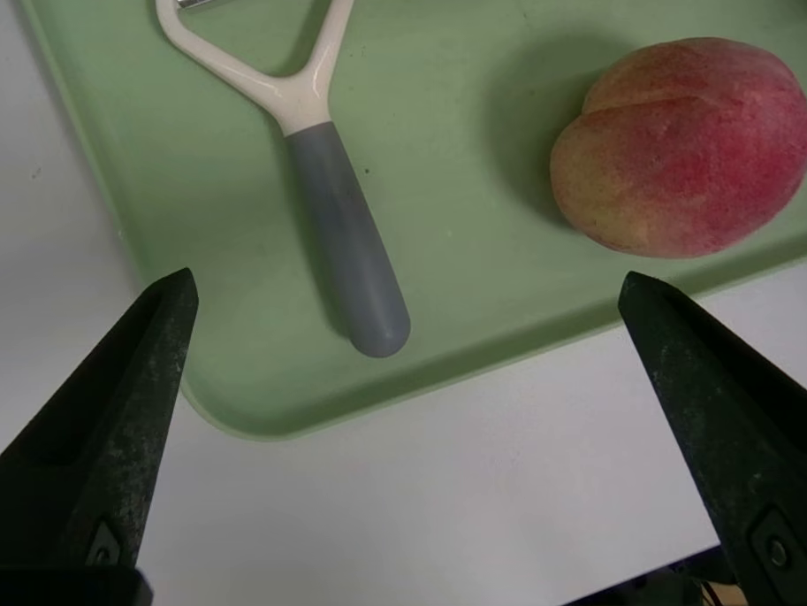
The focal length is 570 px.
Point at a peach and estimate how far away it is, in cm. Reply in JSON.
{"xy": [681, 145], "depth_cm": 15.6}
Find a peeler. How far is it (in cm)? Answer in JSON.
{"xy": [341, 233], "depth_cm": 19.7}
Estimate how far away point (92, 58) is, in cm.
18.8
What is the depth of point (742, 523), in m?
0.09
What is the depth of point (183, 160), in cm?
20.0
